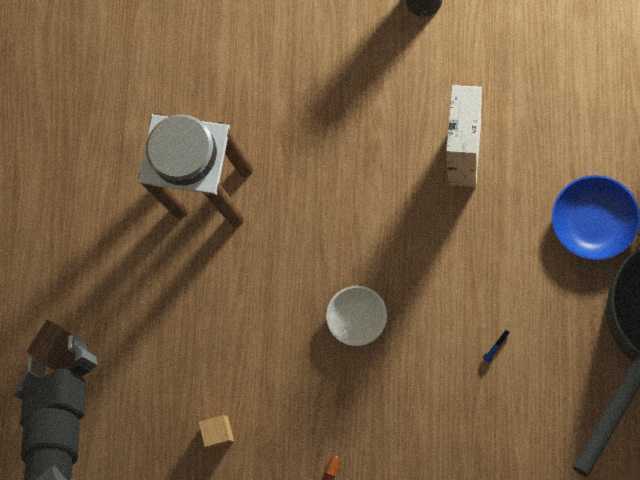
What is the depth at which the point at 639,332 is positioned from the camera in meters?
1.695

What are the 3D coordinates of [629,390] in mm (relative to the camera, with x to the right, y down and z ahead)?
(383, 186, 1584)

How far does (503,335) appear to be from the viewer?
5.610 ft

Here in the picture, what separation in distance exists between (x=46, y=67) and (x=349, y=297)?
0.566 m

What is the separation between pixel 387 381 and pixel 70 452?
1.411ft

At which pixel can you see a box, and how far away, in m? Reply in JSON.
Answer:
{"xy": [463, 135], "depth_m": 1.604}

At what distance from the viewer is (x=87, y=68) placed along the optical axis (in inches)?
73.48

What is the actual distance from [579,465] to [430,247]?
0.369m

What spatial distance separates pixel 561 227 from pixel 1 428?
2.678 feet

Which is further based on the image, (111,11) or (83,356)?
(111,11)

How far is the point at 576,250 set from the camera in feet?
5.616

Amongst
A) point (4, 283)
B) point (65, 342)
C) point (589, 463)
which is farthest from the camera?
point (4, 283)

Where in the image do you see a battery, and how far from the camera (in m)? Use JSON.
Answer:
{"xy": [332, 468], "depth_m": 1.695}

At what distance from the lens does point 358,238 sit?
5.803ft

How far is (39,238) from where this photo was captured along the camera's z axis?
182.2cm

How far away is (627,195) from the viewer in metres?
1.716

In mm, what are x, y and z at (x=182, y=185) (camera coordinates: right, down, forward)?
(-173, -68, 1608)

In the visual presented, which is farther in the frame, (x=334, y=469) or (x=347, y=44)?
(x=347, y=44)

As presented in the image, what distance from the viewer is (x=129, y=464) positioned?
68.56 inches
